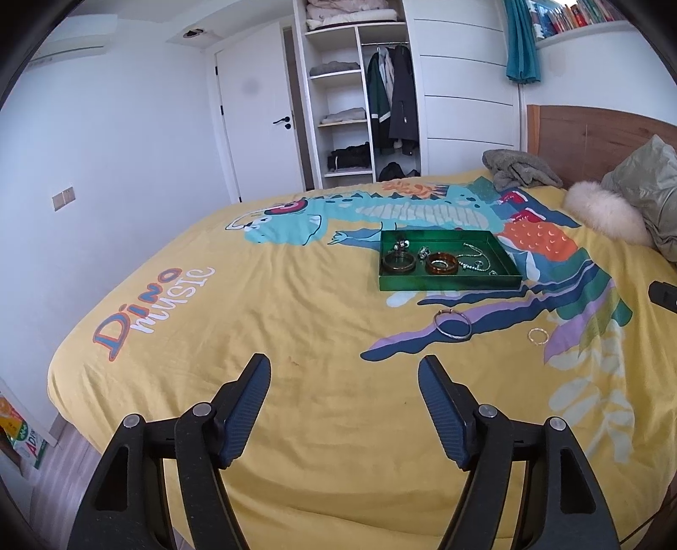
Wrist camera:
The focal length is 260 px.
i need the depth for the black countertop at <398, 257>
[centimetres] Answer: I don't see any black countertop in this image.
Where in the image can you see a green tray? Answer: <448, 282>
I'd like the distance from the camera to point <451, 245>. [centimetres] Answer: It's roughly 62.4 cm from the lens.
I'd like the distance from the camera to point <300, 70>. [centimetres] Answer: Maybe 133.1 cm.
What's the camera's distance to the yellow bed at <270, 303>? [centimetres] Answer: The camera is 51.4 cm from the yellow bed at <270, 303>.
